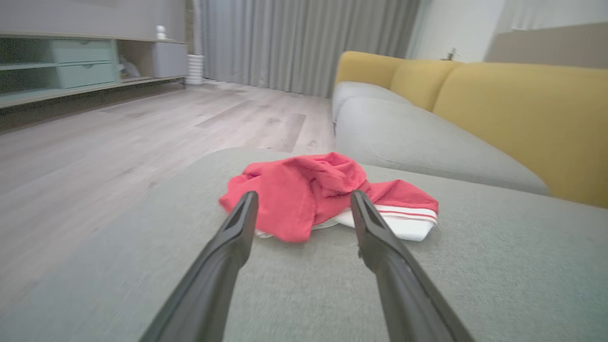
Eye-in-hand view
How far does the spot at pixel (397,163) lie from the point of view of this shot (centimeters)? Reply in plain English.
The z-distance from the camera to the spot at pixel (397,163) is 64.1 cm.

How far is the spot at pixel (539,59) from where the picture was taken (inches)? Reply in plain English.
Looking through the camera, the spot at pixel (539,59) is about 45.1 in away.

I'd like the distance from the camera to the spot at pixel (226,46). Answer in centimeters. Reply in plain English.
Seen from the camera, the spot at pixel (226,46) lies at a depth of 339.2 cm.

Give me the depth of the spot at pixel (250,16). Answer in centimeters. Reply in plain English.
From where the picture was taken, the spot at pixel (250,16) is about 320.4 cm away.

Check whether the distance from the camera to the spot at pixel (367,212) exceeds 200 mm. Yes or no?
No

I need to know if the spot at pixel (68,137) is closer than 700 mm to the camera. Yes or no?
No

